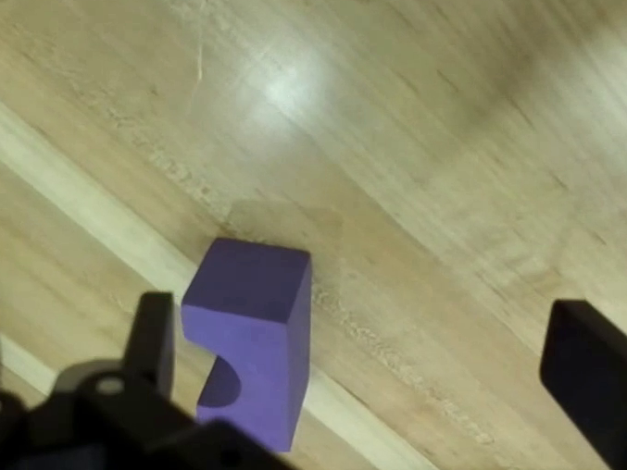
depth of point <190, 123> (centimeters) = 22.8
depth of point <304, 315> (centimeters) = 25.3
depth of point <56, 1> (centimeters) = 21.1
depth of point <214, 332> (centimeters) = 23.1
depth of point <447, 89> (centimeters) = 20.0
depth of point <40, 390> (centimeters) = 36.4
